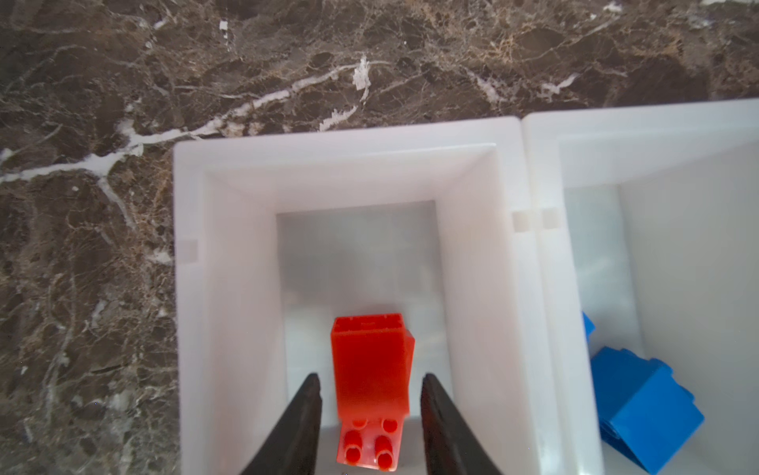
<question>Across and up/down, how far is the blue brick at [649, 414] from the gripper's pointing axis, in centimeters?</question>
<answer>Go 13.7 centimeters right and 4.3 centimeters down.</answer>
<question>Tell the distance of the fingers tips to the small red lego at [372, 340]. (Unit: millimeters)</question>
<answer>Roughly 35 millimeters.</answer>
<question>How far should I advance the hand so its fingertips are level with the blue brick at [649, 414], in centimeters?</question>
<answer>Roughly 1.7 centimeters.</answer>
